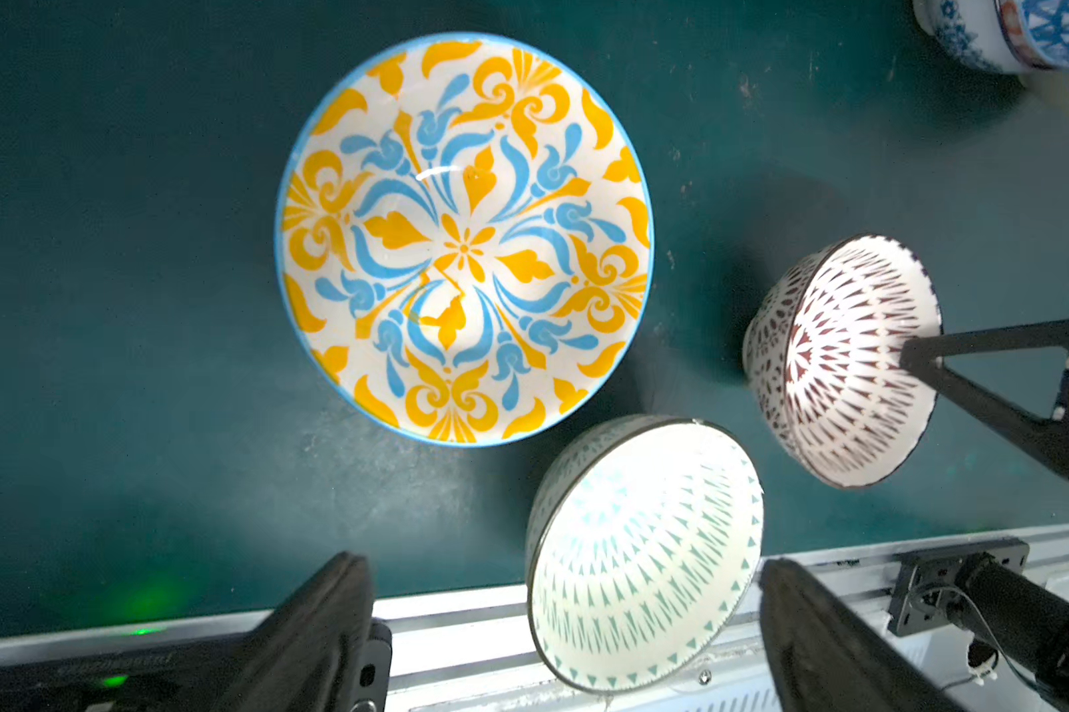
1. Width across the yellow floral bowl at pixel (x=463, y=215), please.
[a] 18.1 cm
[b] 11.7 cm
b
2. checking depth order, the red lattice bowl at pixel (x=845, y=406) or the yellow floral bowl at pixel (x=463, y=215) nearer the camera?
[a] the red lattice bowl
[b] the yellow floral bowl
b
